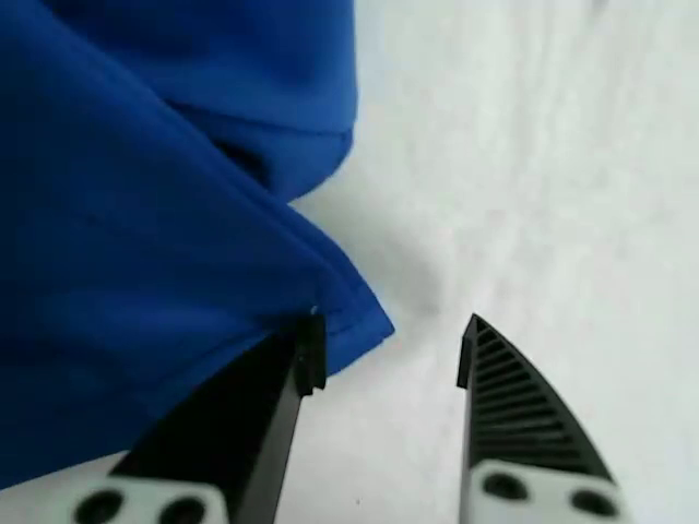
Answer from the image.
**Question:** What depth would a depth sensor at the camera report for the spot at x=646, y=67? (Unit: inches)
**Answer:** About 4.2 inches

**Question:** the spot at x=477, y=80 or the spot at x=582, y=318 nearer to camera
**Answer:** The spot at x=477, y=80

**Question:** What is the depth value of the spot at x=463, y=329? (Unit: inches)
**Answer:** About 5.4 inches

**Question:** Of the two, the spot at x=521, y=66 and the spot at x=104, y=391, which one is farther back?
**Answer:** The spot at x=104, y=391

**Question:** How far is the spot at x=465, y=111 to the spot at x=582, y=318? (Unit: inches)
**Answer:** About 2.7 inches

